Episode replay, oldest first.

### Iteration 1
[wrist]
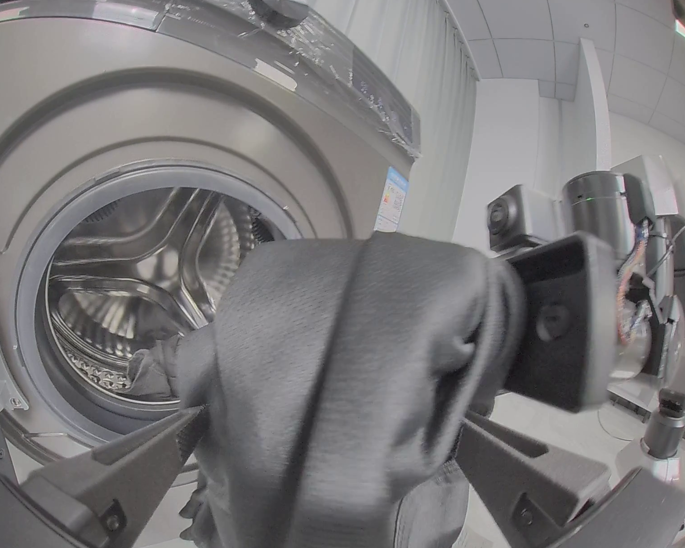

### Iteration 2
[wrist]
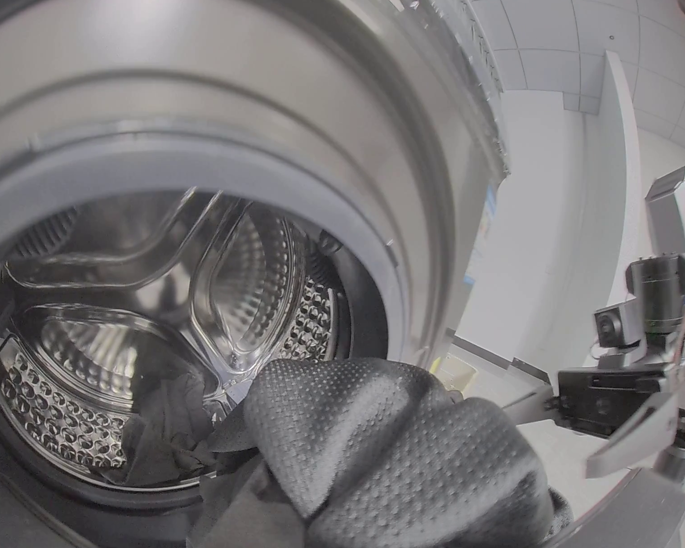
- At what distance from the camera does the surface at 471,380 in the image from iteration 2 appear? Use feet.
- It's 2 ft away.
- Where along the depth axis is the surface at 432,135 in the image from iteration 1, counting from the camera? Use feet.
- Looks like 5 ft.

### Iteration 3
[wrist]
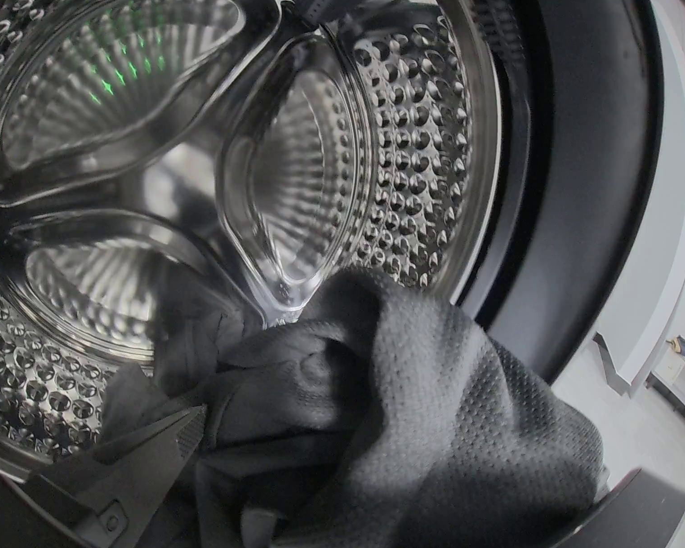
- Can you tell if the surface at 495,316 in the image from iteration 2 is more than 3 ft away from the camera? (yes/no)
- Yes

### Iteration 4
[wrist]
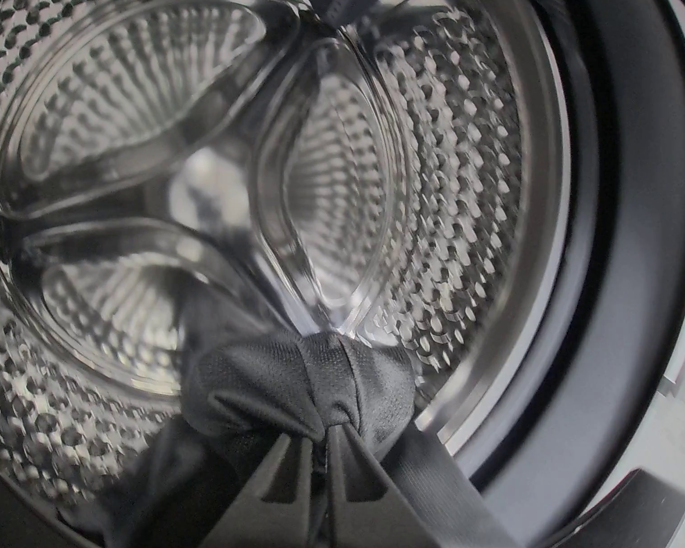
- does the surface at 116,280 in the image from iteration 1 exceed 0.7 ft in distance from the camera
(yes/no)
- Yes
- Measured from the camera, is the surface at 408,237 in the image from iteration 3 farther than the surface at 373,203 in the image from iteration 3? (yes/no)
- No
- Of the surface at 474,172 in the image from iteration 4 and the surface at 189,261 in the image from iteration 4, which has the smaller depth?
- The surface at 189,261 in the image from iteration 4, it seems.
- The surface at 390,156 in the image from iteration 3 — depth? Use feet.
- Around 1 ft.
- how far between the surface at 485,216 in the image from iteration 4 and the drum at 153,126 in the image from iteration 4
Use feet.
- It comes to 1 ft.
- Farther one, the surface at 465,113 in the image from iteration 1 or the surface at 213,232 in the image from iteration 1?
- That's the surface at 465,113 in the image from iteration 1.
